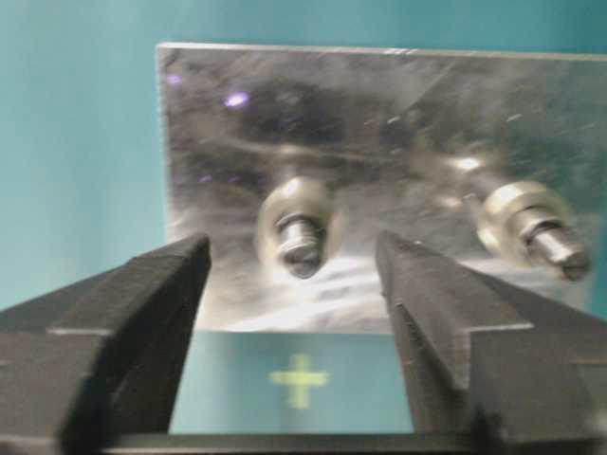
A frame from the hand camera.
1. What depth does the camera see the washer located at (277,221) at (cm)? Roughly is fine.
Close to 19 centimeters.
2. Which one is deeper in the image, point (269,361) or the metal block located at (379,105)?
I'd go with point (269,361).
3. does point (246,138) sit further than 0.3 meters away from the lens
No.
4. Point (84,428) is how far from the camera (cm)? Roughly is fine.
That's 9 centimeters.
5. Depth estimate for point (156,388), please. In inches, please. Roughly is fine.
Roughly 5 inches from the viewpoint.
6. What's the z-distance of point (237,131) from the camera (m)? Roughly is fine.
I'd say 0.20 meters.
